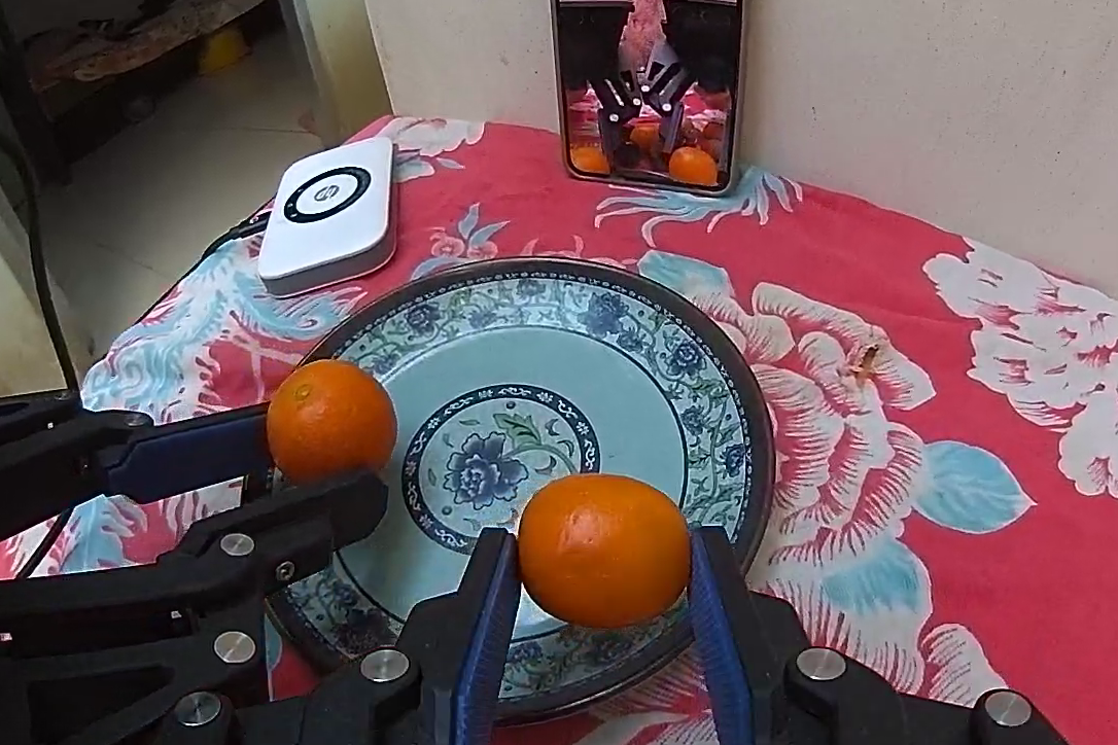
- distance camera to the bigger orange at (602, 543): 11 cm
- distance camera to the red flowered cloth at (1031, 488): 16 cm
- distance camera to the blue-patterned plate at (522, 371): 20 cm
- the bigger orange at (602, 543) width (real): 3 cm
